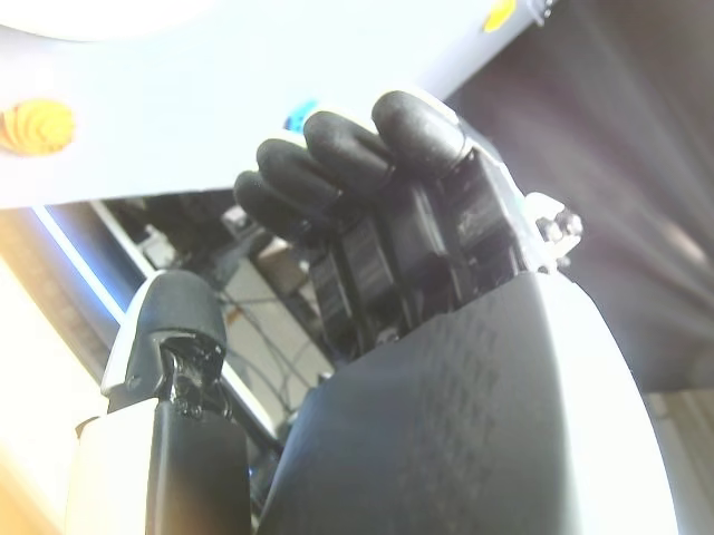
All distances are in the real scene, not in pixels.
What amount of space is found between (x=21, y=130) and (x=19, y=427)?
367 millimetres

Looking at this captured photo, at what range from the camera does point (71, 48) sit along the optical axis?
0.19 metres

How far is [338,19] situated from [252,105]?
0.10 metres

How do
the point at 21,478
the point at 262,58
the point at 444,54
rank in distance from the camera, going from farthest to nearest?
1. the point at 444,54
2. the point at 21,478
3. the point at 262,58

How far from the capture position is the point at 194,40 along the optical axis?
0.24 meters

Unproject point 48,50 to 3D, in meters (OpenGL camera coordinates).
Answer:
(-0.171, 0.120, -0.182)

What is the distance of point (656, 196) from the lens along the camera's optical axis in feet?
2.05

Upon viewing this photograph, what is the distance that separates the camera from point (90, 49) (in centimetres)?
19.6

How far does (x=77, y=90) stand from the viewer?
21.1 cm

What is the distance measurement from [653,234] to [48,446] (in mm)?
932

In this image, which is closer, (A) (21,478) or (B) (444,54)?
(A) (21,478)

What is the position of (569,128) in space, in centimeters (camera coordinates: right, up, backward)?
(34.0, 28.3, -66.4)

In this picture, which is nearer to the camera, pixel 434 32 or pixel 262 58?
pixel 262 58

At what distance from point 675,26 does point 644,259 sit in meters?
0.37

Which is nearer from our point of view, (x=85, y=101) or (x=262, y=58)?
(x=85, y=101)

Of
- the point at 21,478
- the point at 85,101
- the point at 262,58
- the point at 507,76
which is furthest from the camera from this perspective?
the point at 507,76

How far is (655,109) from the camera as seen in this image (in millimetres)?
578

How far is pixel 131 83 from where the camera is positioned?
0.758ft

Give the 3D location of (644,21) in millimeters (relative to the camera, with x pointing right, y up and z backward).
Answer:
(397, 399, -541)

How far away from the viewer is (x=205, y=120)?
30.9 cm

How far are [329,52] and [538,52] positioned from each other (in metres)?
0.49

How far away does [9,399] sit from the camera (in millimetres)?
397

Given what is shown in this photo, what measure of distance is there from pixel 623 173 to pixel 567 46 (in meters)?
0.24
